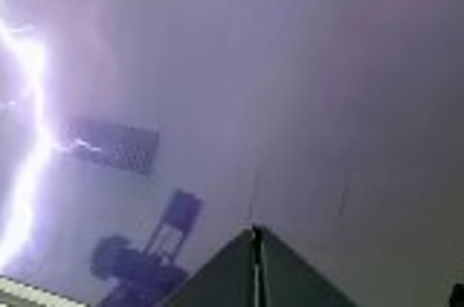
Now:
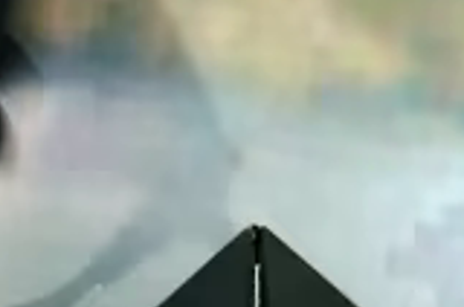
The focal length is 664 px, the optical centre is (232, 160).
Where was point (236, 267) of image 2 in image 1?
on the gripper
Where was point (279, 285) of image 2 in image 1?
on the gripper
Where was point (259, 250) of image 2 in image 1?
on the gripper
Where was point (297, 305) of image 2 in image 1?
on the gripper
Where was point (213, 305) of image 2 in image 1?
on the gripper
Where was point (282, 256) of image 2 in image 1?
on the gripper
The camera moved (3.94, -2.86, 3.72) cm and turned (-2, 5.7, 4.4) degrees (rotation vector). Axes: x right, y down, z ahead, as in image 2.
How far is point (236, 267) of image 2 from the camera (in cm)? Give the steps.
Match in image 1: it moves with the camera, so can't triangulate
Estimated depth ~ 13.9 cm
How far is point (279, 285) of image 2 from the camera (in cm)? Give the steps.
Match in image 1: it moves with the camera, so can't triangulate
Estimated depth ~ 13.1 cm
